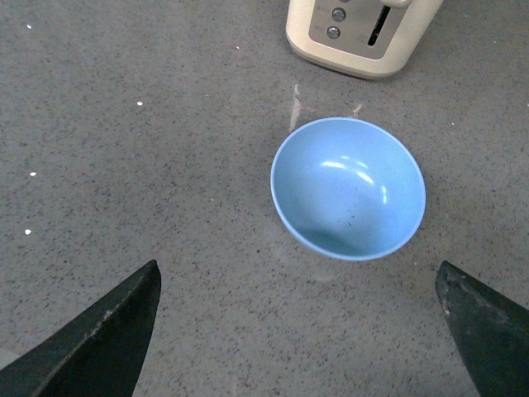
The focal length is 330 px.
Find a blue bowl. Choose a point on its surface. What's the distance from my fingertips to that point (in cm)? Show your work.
Where the fingertips would meet: pixel (293, 272), depth ≈ 10.2 cm
Blue bowl: pixel (348, 184), depth ≈ 33.4 cm
Forward = object depth - fingertip depth = 33.4 - 10.2 = 23.2 cm
Right of the fingertips ≈ 7.6 cm
Down from the fingertips ≈ -4.1 cm
Straight-line distance = sqrt(forward^2 + right^2 + down^2) = sqrt(23.2^2 + 7.6^2 + (-4.1)^2) = 24.8 cm
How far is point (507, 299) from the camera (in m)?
0.081
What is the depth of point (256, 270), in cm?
29.8
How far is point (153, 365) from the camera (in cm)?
26.1
